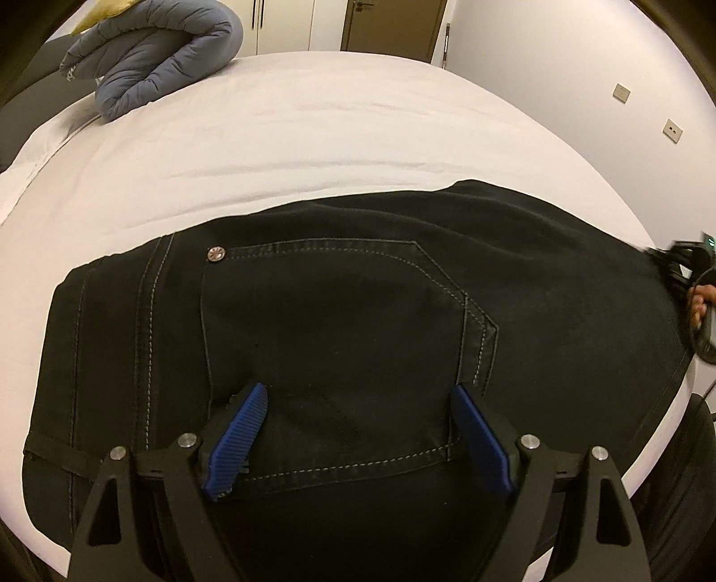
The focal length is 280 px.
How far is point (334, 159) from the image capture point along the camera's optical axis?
0.270m

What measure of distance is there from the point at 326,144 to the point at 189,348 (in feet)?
0.900

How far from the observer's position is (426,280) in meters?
0.150

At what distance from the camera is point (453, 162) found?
0.301m

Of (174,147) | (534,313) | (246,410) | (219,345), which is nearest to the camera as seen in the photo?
(246,410)

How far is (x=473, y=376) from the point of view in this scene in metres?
0.133

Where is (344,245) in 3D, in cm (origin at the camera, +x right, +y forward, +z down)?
(-1.0, 15.3, -3.6)

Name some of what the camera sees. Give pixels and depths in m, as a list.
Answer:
- white bed (313, 134): 0.295 m

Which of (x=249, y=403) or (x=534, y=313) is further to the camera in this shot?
(x=534, y=313)

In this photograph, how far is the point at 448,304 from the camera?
147mm

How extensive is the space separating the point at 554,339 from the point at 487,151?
1.103ft

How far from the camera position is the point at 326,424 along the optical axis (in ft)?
0.375

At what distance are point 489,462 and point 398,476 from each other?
4.8 cm

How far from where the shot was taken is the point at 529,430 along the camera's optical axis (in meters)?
0.125

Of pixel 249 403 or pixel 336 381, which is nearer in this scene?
pixel 249 403

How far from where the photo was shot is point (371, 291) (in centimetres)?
14.2

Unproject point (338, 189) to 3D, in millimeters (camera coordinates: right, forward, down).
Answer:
(-24, 243, -113)

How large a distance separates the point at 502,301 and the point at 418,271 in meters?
0.059
